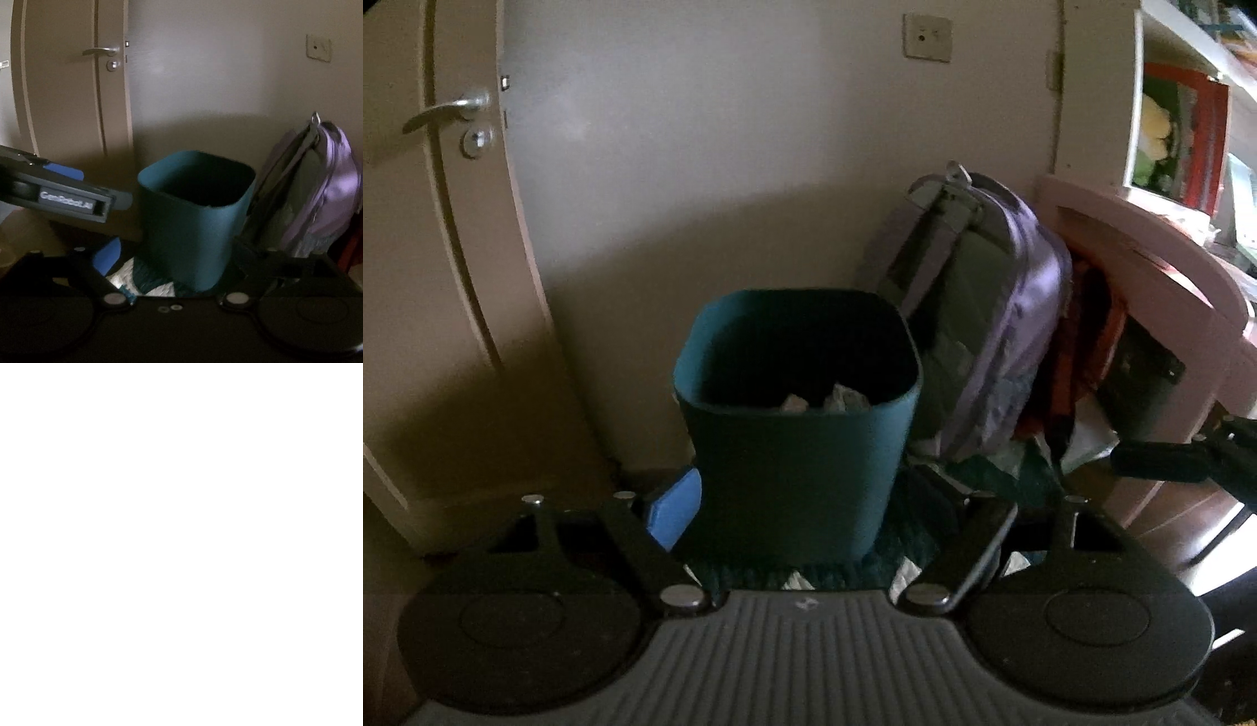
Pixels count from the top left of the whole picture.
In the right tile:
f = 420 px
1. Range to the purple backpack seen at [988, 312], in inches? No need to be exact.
19 inches.
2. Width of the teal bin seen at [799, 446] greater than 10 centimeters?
Yes.
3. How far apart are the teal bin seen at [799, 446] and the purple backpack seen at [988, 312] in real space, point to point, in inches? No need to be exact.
12 inches.
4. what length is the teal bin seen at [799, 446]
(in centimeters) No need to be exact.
35 centimeters.
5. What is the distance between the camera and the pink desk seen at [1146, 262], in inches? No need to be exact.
18 inches.
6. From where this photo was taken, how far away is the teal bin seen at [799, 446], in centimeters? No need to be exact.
34 centimeters.
